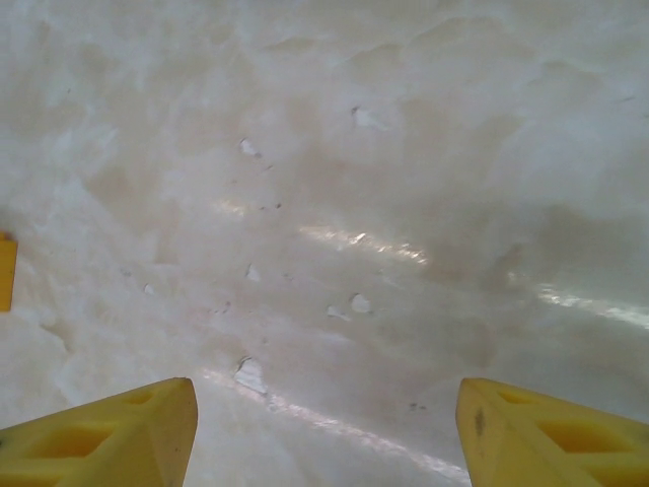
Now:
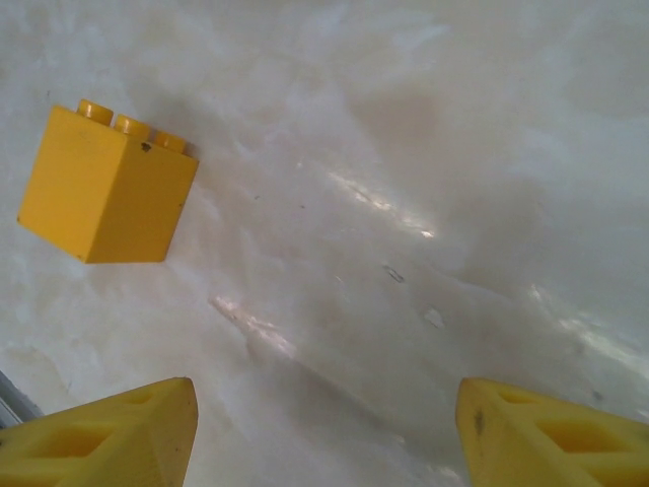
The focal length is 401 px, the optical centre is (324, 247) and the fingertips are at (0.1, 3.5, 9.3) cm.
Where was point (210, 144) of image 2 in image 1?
[20, 230]
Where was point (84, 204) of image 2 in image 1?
out of view
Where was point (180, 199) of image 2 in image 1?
[9, 268]
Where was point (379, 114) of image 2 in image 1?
[99, 185]
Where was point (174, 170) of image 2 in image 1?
[3, 252]
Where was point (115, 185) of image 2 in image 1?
out of view
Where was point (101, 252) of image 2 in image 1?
out of view
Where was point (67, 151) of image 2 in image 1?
out of view
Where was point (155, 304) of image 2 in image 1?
[10, 340]
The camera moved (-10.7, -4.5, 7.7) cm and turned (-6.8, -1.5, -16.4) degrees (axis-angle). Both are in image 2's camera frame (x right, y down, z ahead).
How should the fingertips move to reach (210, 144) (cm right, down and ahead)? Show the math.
In image 1: (20, 230)
Lens distortion: small
With the camera's turn undone = (20, 230) rotated by (6.8, 1.5, 16.4) degrees = (53, 99)
Disparity in x = 53 - 210 = -157 px
Pixels from centre = 53 - 324 = -271 px
Depth = (focal length · move right - pixels from centre · move ahead) / disparity = (401 · (-10.7) - (-271) · 7.7) / (-157) = (-4290.7 - (-2086.7)) / (-157) = -2204 / (-157) = 14.0 cm
Right of the camera = (x - centre x) · depth / focal length = (210 - 324) · 14.0 / 401 = -4.0 cm
Down from the camera = (y - centre y) · depth / focal length = (144 - 247) · 14.0 / 401 = -3.6 cm
From the fingertips = (right, down, depth) - fingertips = (-4.0, -3.6, 14.0) - (0.1, 3.5, 9.3) = (-4.1, -7.1, 4.7) cm
Between the fingers? no
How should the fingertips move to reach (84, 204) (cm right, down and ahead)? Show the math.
In image 1: out of view, so can't triangulate
Estimated depth ≈ 11.1 cm
Right of the camera = (x - centre x) · depth / focal length = (84 - 324) · 11.1 / 401 = -6.6 cm
Down from the camera = (y - centre y) · depth / focal length = (204 - 247) · 11.1 / 401 = -1.2 cm
From the fingertips = (right, down, depth) - fingertips = (-6.6, -1.2, 11.1) - (0.1, 3.5, 9.3) = (-6.7, -4.7, 1.8) cm
Between the fingers? no
